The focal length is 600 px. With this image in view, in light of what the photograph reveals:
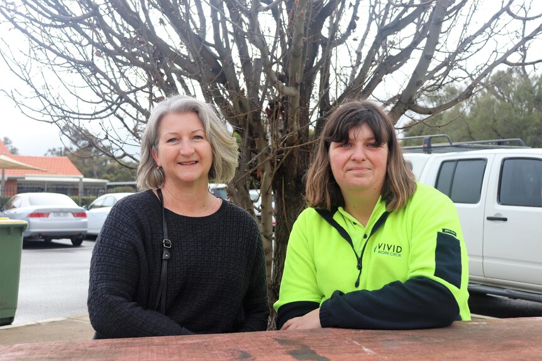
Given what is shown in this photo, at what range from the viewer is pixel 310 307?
7.74 ft

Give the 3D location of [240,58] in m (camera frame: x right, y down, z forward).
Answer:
(-0.20, -0.80, 3.93)

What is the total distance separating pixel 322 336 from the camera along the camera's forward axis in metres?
1.70

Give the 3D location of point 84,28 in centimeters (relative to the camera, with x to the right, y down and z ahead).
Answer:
(-126, -103, 404)

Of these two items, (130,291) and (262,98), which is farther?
(262,98)

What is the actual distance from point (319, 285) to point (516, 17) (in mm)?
2569

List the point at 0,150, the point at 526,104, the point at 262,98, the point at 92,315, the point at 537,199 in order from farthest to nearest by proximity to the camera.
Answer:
the point at 0,150 → the point at 526,104 → the point at 537,199 → the point at 262,98 → the point at 92,315

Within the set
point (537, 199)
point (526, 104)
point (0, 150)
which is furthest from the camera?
point (0, 150)

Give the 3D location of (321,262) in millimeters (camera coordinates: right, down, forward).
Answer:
(199, 321, 2348)

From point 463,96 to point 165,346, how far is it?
318 centimetres

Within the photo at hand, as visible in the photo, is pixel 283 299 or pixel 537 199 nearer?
pixel 283 299

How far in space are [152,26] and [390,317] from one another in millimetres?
2573

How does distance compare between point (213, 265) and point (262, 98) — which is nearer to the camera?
point (213, 265)

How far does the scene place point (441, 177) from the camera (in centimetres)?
775

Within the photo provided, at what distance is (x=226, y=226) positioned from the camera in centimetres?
258

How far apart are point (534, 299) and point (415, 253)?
5002 millimetres

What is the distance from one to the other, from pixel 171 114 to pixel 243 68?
1393mm

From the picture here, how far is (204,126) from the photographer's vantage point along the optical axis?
257cm

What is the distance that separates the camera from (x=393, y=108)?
407 centimetres

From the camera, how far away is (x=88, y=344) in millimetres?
1517

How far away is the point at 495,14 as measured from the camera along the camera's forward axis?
13.0 ft

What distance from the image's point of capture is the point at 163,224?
241cm

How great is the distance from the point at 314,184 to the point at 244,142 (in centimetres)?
144
